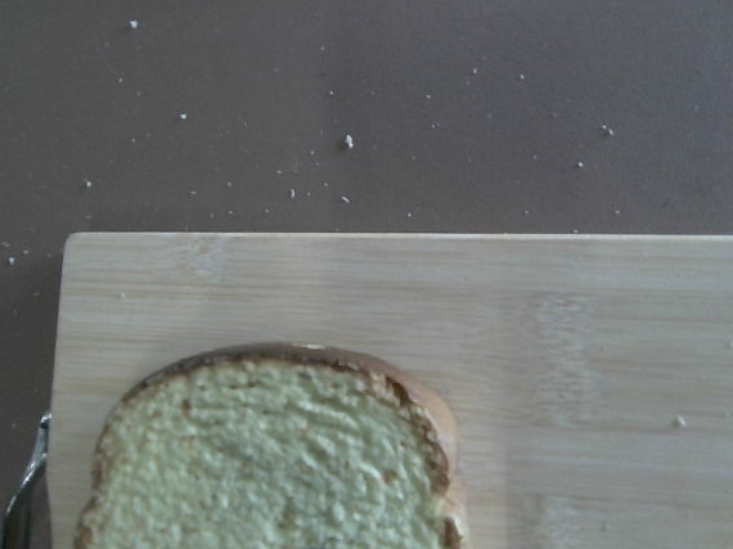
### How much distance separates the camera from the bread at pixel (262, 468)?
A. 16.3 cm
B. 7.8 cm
A

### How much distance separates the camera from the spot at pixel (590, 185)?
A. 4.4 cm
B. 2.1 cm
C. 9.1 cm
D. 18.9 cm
D

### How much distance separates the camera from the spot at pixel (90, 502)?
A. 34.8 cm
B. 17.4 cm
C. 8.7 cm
B

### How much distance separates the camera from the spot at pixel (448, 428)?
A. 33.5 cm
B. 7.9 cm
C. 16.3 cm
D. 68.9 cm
C

